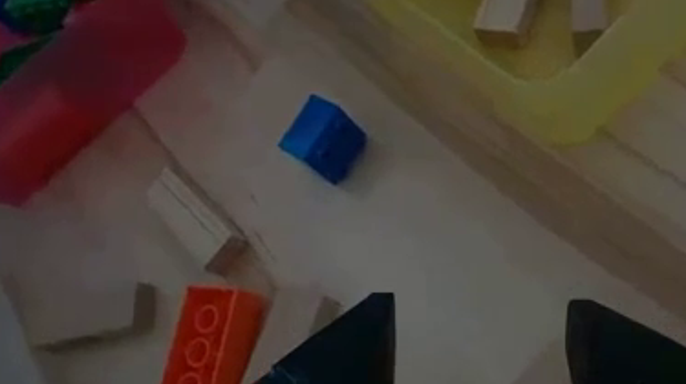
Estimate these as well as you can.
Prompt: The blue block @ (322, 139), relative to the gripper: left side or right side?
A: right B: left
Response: B: left

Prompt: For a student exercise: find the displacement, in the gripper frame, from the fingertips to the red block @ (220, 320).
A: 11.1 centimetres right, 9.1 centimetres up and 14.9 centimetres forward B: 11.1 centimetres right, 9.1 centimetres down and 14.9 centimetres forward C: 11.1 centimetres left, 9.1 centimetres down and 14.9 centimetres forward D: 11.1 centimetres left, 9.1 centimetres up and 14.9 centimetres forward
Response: C: 11.1 centimetres left, 9.1 centimetres down and 14.9 centimetres forward

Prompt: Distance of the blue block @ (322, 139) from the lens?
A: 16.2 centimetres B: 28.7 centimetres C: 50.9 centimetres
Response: B: 28.7 centimetres

